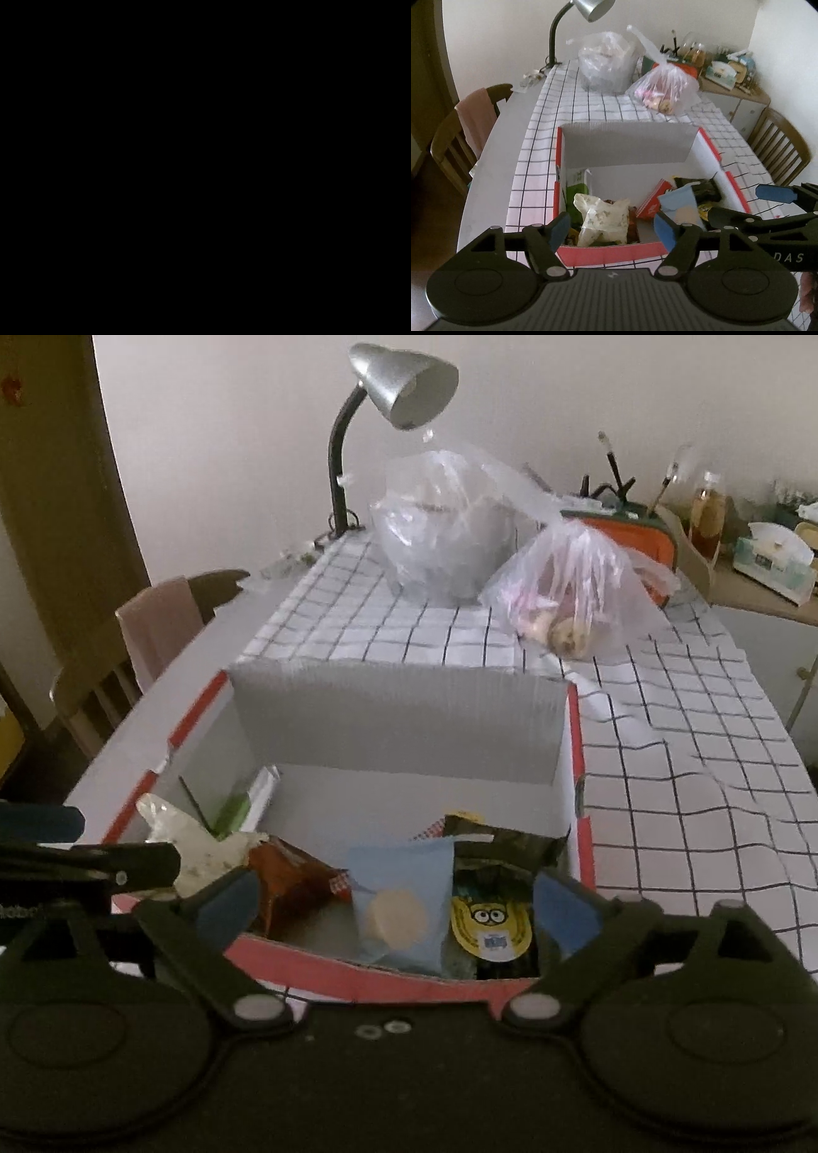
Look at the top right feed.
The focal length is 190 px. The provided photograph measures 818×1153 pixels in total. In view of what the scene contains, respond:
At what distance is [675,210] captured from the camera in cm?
26.8

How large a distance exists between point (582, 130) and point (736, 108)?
935 millimetres

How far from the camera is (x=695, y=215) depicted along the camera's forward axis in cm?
26.4

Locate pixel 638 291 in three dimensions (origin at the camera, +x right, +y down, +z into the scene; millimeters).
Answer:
(8, 38, 50)

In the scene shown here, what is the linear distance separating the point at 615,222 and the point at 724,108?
3.091 feet

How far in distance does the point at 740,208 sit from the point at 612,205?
20.9 cm

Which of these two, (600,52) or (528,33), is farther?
(528,33)

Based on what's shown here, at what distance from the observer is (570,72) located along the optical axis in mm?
712

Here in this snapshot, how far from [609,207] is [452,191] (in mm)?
1588

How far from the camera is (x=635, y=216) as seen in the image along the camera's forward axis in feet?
0.976

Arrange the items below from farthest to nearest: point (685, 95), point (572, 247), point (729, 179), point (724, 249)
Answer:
1. point (685, 95)
2. point (729, 179)
3. point (572, 247)
4. point (724, 249)

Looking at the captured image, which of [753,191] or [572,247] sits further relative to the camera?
[753,191]

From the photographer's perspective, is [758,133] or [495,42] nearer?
[495,42]

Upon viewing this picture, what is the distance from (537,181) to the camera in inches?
14.41

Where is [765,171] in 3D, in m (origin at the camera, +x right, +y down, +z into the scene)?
(0.475, 0.006, 0.449)

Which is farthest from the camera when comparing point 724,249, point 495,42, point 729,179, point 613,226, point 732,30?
point 732,30

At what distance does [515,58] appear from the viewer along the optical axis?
2.530ft

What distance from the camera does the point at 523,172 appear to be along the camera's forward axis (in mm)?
377

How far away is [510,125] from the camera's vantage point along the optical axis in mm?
486

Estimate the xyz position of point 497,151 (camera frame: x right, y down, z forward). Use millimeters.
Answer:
(-288, -45, 415)

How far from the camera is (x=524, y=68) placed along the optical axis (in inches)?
32.41

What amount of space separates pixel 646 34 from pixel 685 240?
1.048 m

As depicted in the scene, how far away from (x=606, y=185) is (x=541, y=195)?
0.128 m
